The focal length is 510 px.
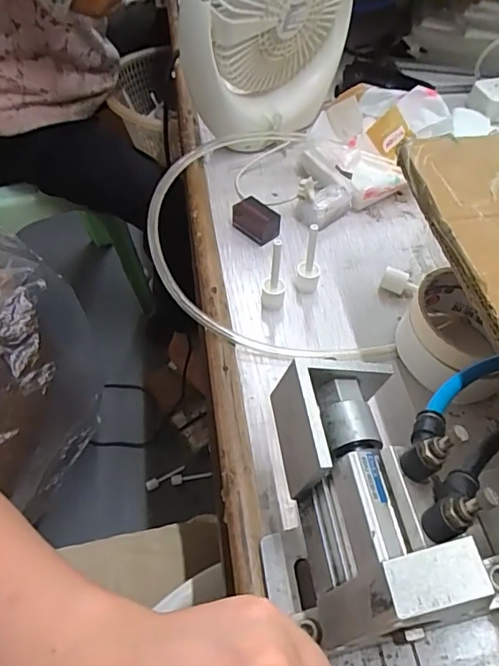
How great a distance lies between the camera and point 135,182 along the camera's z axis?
2.965ft

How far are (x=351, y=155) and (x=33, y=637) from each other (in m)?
0.42

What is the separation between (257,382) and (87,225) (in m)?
1.27

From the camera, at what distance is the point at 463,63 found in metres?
0.70

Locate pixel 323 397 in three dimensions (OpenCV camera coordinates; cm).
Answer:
(4.1, 3.4, 27.1)

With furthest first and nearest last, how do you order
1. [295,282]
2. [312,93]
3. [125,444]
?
[125,444] → [312,93] → [295,282]

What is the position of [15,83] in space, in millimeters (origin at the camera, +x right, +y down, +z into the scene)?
(-353, -382, 800)

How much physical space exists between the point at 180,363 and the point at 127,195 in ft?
1.24

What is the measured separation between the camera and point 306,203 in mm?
458

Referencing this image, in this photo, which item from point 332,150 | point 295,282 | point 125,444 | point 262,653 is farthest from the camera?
point 125,444

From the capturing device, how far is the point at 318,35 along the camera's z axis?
518 millimetres

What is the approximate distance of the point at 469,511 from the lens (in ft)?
0.62

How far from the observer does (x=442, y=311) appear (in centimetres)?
39.7

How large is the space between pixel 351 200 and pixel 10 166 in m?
0.70

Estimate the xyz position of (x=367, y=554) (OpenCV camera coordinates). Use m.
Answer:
(0.048, 0.087, 0.200)

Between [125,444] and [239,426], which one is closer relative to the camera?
[239,426]

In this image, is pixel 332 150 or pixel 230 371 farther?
pixel 332 150

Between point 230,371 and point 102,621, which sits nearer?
point 102,621

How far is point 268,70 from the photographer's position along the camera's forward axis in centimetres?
50.9

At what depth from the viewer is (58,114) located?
2.777 ft

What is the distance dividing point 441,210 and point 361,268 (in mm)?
170

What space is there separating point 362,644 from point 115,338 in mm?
1107

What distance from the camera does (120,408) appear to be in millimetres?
1171
